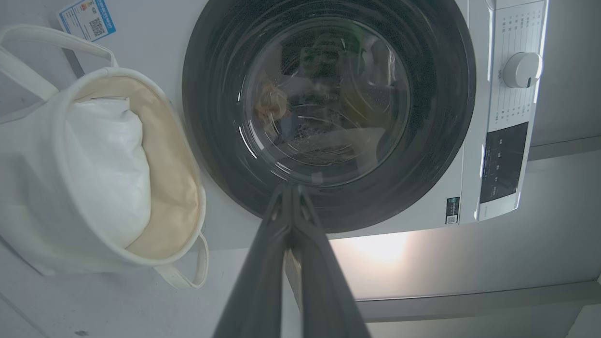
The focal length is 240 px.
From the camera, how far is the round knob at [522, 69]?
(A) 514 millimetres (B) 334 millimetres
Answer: B
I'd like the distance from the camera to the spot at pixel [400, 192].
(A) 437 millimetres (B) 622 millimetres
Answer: A
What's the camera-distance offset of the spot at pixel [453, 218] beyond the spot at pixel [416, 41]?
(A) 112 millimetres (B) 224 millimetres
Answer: A
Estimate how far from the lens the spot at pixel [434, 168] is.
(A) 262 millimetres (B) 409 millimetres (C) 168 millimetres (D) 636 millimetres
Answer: B
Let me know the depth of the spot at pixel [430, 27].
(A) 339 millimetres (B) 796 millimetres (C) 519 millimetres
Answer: A
